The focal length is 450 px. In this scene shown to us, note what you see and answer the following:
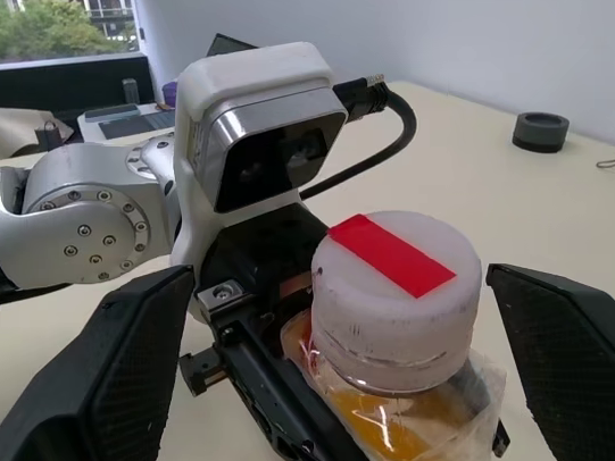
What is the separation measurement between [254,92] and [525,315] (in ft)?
0.306

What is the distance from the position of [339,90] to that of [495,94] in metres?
0.712

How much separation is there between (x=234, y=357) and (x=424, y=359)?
0.065 metres

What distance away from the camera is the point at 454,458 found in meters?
0.116

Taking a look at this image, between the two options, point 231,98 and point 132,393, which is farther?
point 231,98

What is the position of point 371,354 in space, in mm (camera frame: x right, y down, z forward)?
(15, 30, 107)

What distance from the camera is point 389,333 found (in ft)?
0.334

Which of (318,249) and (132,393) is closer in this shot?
(132,393)

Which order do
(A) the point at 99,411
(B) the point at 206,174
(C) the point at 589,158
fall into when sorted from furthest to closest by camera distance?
1. (C) the point at 589,158
2. (B) the point at 206,174
3. (A) the point at 99,411

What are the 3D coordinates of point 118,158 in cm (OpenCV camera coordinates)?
(-9.6, -3.7, 22.6)

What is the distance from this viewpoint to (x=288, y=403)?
125mm

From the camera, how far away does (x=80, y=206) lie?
200 millimetres

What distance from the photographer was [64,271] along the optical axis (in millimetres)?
212

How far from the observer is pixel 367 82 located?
16.7 centimetres

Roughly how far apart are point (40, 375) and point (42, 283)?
17.4cm

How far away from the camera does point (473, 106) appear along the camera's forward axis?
79.6 centimetres

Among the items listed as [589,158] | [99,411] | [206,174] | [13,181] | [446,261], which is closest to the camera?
[99,411]

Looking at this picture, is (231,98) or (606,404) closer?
(606,404)

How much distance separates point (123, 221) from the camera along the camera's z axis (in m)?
0.212

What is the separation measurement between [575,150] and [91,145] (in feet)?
2.037

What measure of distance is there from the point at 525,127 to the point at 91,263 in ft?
1.938

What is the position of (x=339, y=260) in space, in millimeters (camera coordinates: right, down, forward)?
(8, 8, 115)

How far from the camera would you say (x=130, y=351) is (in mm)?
68
